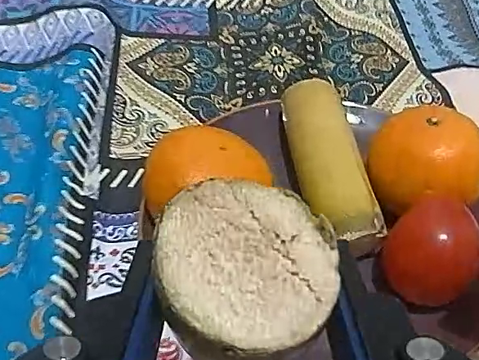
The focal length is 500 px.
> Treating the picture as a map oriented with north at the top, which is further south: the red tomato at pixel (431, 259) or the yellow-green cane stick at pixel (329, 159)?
the red tomato
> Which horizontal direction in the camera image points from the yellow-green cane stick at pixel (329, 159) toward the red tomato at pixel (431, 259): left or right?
right
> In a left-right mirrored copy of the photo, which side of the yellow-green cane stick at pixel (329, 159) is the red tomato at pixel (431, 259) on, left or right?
left
